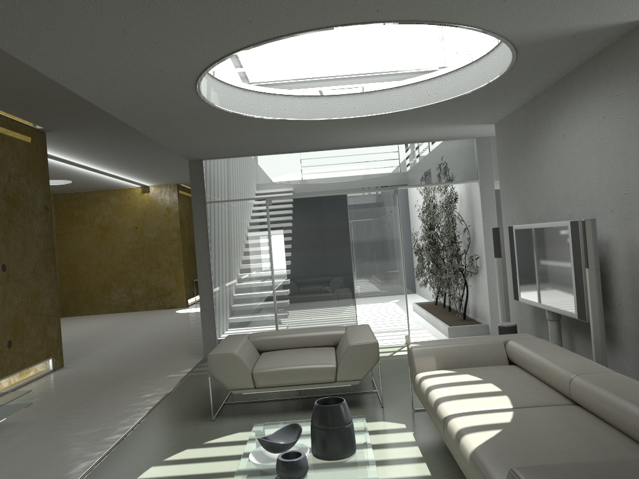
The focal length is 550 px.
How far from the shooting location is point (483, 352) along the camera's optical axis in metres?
4.28

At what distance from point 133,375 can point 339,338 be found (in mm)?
2910

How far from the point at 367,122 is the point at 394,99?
0.51 meters

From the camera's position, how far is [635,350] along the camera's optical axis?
13.0 ft

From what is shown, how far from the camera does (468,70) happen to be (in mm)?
4945

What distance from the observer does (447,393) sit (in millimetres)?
3552

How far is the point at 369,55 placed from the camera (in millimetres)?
4597

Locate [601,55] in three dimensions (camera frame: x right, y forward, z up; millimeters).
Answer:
(2085, 4086, 1362)

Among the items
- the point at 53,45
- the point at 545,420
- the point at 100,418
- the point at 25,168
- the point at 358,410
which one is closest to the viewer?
the point at 545,420

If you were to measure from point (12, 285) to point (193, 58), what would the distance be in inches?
179

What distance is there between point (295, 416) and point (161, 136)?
318 cm

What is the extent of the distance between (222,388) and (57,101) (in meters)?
3.75

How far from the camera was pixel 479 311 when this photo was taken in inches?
314

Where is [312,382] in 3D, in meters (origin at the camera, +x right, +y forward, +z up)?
(-0.06, 4.71, -1.21)

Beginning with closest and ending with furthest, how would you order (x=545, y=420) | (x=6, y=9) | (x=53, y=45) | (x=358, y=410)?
(x=6, y=9) → (x=545, y=420) → (x=53, y=45) → (x=358, y=410)

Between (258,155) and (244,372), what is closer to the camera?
(244,372)

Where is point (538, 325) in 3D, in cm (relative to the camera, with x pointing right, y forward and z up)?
(228, 576, -90)

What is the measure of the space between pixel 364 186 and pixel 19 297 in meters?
4.56

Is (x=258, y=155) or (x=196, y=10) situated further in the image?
(x=258, y=155)

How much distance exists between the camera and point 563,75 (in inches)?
185

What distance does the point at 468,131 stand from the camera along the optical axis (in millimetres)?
7023

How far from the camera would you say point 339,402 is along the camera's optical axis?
11.0 ft

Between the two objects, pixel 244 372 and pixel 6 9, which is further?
pixel 244 372
